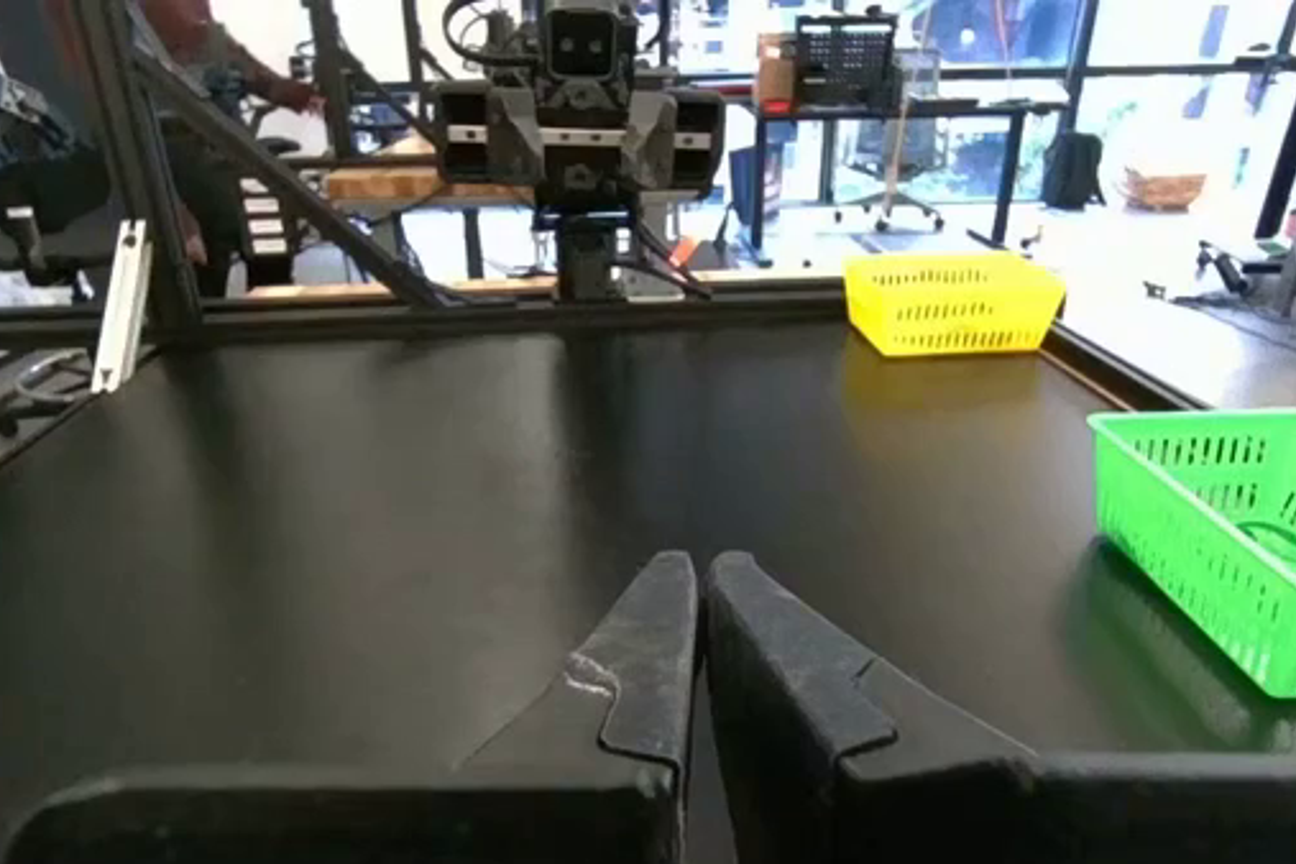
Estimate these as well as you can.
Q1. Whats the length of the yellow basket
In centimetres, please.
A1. 17.0

